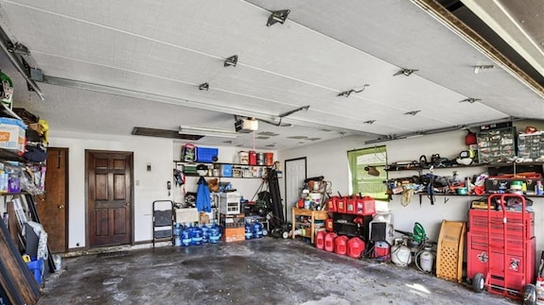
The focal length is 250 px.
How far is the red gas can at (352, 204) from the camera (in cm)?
527.7
